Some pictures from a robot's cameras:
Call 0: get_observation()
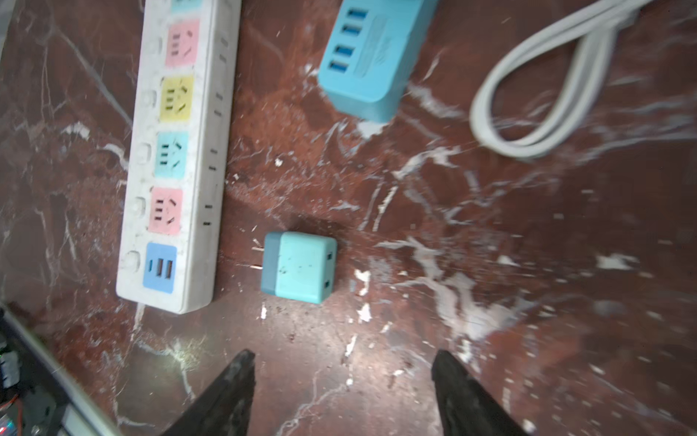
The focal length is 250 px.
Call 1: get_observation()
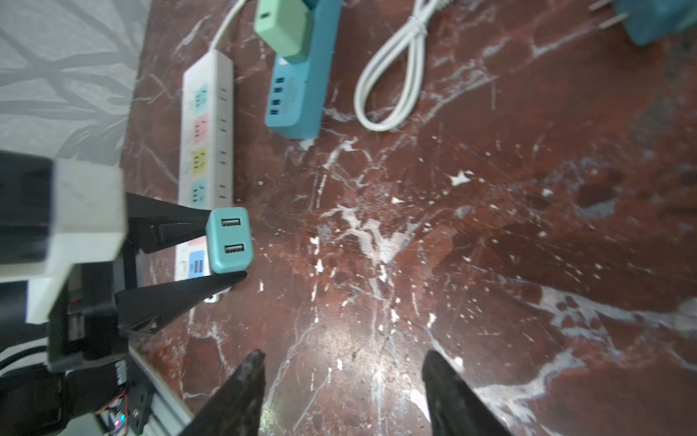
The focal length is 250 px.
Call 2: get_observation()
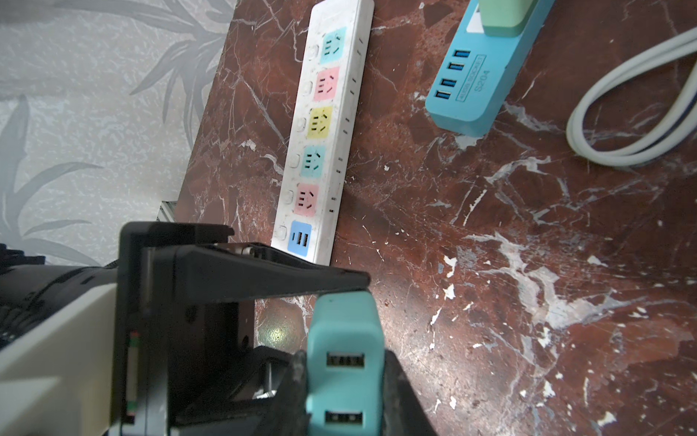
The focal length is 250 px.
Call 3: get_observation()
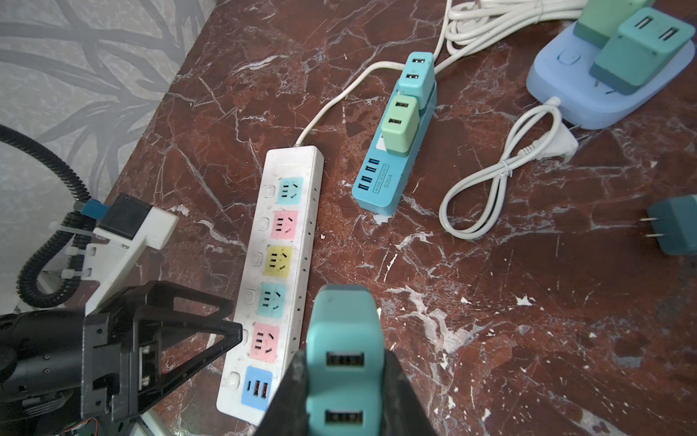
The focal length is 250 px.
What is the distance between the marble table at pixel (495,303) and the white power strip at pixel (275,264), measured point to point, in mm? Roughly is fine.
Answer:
235 millimeters
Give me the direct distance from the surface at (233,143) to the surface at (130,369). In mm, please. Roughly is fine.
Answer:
339 millimeters
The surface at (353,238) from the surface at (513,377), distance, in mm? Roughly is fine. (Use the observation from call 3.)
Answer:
196 millimeters
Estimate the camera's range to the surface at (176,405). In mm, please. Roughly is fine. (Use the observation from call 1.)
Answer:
334 millimeters
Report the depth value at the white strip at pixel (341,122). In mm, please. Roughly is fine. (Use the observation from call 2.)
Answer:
274 millimeters
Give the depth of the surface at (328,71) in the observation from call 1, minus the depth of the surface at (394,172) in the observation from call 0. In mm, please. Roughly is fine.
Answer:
87 millimeters
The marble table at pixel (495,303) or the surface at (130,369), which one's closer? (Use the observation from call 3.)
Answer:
the surface at (130,369)
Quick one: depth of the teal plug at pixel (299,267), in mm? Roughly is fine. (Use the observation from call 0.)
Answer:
165 millimeters
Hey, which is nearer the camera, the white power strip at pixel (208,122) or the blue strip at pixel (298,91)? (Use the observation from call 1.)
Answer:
the blue strip
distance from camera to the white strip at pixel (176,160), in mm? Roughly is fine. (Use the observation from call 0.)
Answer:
193 millimeters
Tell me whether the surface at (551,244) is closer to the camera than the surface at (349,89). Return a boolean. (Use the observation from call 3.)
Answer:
true
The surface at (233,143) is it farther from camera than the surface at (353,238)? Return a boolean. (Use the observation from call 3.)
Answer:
true
